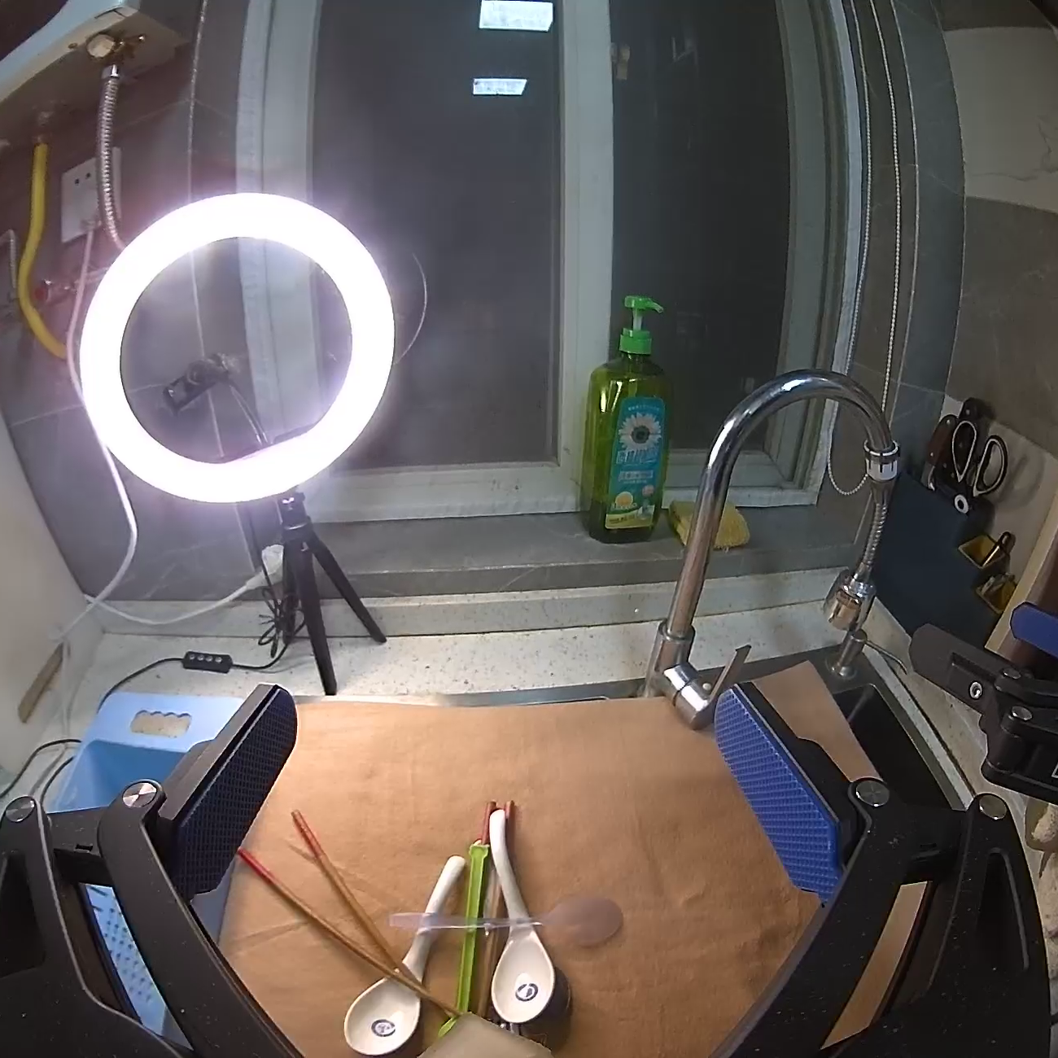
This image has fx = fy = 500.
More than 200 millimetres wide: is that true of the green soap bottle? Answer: nope
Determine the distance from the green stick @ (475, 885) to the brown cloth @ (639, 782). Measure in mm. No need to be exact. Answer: 154 millimetres
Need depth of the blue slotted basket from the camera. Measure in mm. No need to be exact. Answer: 327 millimetres
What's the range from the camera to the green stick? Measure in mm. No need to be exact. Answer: 285 millimetres
